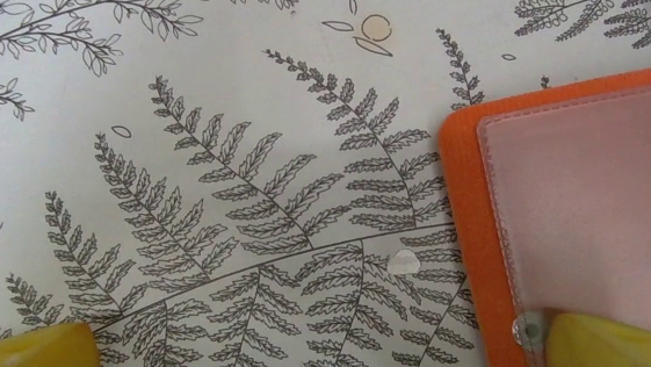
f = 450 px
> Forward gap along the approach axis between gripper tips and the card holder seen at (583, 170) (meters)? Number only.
0.022
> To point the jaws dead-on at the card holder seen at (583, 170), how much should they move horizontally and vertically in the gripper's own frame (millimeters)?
right 59 / up 29
